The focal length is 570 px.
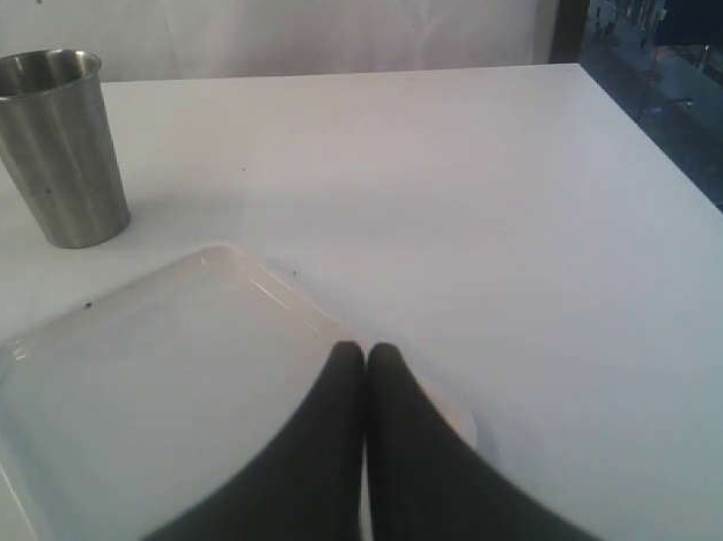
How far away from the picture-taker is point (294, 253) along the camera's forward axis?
41.8 centimetres

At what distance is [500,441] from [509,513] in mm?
237

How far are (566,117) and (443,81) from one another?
16.5cm

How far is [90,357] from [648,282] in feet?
1.160

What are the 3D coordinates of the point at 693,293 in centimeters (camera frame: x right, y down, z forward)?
(21.2, 1.4, 37.0)

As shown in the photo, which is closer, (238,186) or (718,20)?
(238,186)

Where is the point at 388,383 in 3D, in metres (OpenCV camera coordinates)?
(0.005, 0.020, 0.100)

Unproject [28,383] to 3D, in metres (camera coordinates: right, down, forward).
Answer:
(-0.189, 0.064, 0.329)

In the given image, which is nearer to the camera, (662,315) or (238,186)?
(662,315)

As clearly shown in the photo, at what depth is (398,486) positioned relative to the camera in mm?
71

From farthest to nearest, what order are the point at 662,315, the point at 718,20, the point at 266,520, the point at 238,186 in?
the point at 718,20 > the point at 238,186 > the point at 662,315 > the point at 266,520

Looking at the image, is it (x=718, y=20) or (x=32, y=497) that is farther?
(x=718, y=20)

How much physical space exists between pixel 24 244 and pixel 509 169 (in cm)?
40.2

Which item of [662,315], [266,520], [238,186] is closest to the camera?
[266,520]

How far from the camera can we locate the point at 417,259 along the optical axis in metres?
0.408

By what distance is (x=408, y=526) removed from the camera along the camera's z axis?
2.42 inches

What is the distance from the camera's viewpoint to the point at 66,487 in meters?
0.277

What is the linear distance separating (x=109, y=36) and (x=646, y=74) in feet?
6.356

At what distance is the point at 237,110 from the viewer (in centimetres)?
63.8

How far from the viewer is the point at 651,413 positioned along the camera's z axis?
0.976 ft

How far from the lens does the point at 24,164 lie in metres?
0.364

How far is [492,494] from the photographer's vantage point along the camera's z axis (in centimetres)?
6.9
